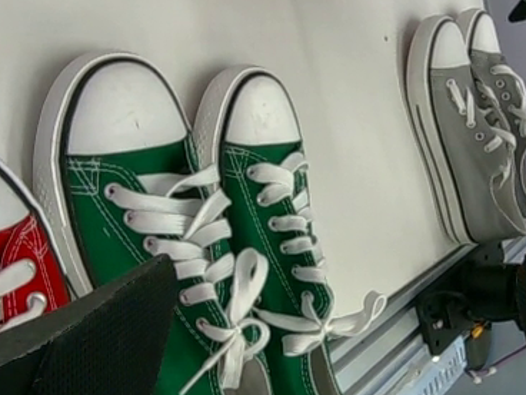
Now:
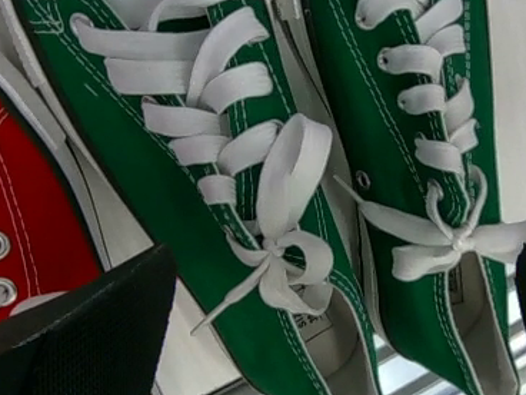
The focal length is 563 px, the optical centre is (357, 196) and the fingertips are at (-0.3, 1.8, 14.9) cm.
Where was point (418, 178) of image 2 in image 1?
[291, 293]
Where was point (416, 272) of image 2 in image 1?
[300, 348]
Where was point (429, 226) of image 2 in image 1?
[303, 320]
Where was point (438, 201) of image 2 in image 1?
[311, 302]
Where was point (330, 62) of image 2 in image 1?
[236, 224]
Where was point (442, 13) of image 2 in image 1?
[301, 200]
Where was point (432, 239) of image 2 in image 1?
[307, 327]
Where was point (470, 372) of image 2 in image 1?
out of view
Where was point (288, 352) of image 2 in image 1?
out of view
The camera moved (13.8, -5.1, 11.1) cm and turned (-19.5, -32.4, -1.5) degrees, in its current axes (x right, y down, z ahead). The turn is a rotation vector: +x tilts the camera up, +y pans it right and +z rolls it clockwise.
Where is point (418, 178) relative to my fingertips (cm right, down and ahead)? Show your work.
In image 1: (291, 293)
Lens distortion: small
With the camera's turn undone = (291, 293) rotated by (19.5, 32.4, 1.5) degrees = (632, 97)
Disparity in x = 632 - 418 = 214 px
Pixels from centre = 632 - 357 = 275 px
Depth = (focal length * move right - pixels from centre * move ahead) / disparity = (563 * 13.8 - 275 * 11.1) / 214 = (7769.4 - 3052.5) / 214 = 4716.9 / 214 = 22.0 cm
Right of the camera = (x - centre x) * depth / focal length = (418 - 357) * 22.0 / 563 = 2.4 cm
Down from the camera = (y - centre y) * depth / focal length = (178 - 196) * 22.0 / 563 = -0.7 cm
Offset = (right, down, depth) - fingertips = (2.4, -0.7, 22.0) - (-0.3, 1.8, 14.9) = (2.7, -2.5, 7.1) cm
If I closed now, would that point be between the fingertips? no
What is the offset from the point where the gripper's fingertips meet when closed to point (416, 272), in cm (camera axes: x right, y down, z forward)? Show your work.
In image 1: (300, 348)
Lens distortion: small
With the camera's turn undone = (300, 348) rotated by (19.5, 32.4, 1.5) degrees = (637, 156)
Disparity in x = 637 - 416 = 221 px
Pixels from centre = 637 - 357 = 280 px
Depth = (focal length * move right - pixels from centre * move ahead) / disparity = (563 * 13.8 - 280 * 11.1) / 221 = (7769.4 - 3108) / 221 = 4661.4 / 221 = 21.1 cm
Right of the camera = (x - centre x) * depth / focal length = (416 - 357) * 21.1 / 563 = 2.2 cm
Down from the camera = (y - centre y) * depth / focal length = (272 - 196) * 21.1 / 563 = 2.8 cm
Offset = (right, down, depth) - fingertips = (2.2, 2.8, 21.1) - (-0.3, 1.8, 14.9) = (2.5, 1.0, 6.2) cm
If I closed now, would that point be between the fingertips? no
